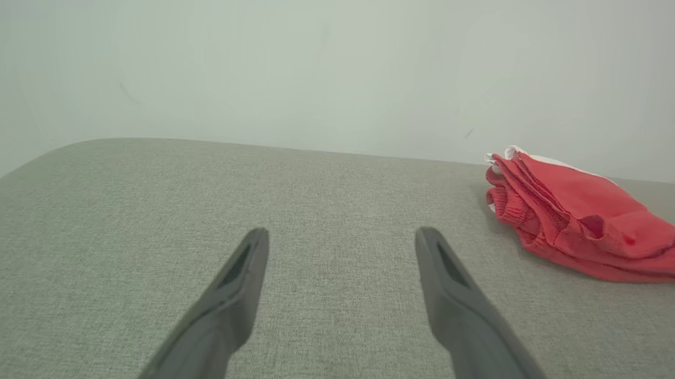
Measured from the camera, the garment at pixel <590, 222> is 26.3 centimeters away.
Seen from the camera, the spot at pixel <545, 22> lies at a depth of 58.7 centimeters.
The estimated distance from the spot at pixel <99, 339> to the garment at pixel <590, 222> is 33.8 centimeters.
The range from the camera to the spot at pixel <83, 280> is 23.6 centimeters.
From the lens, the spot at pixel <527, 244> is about 28.7 centimeters away.
